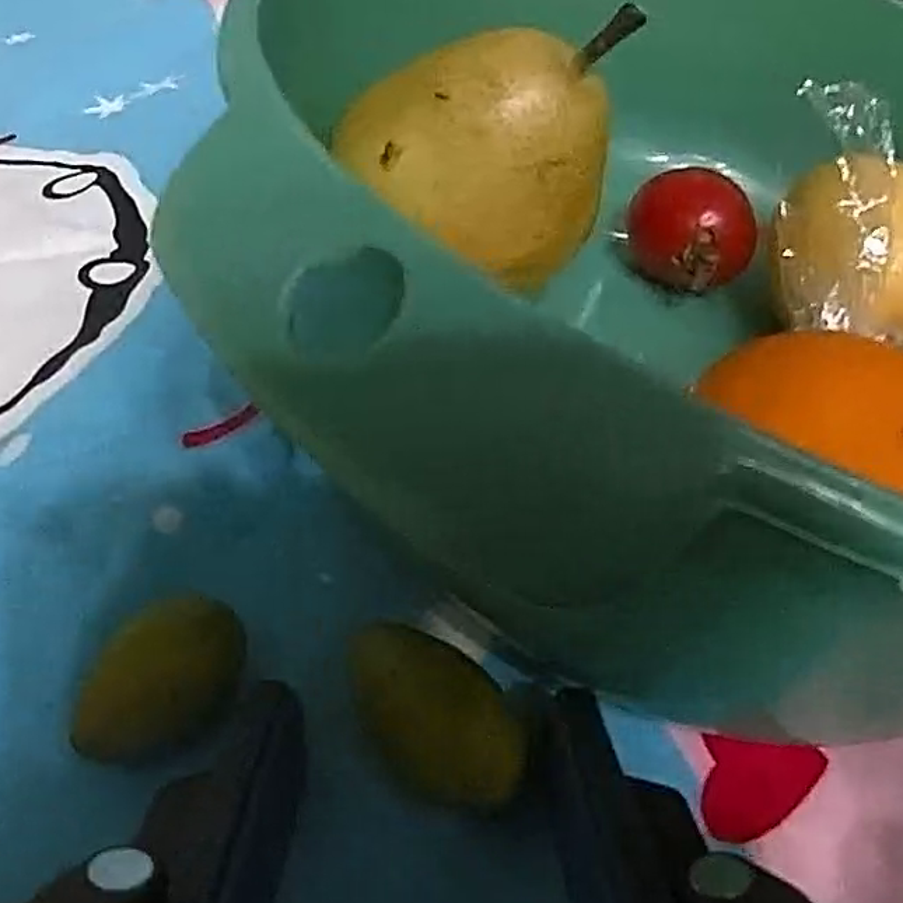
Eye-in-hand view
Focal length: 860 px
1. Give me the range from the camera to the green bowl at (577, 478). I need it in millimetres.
67 mm.
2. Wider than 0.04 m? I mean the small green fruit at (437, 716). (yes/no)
No.
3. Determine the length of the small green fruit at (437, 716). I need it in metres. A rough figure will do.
0.03 m.
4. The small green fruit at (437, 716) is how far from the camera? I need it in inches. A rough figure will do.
4 in.
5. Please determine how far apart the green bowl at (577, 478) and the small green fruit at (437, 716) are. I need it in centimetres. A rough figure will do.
6 cm.
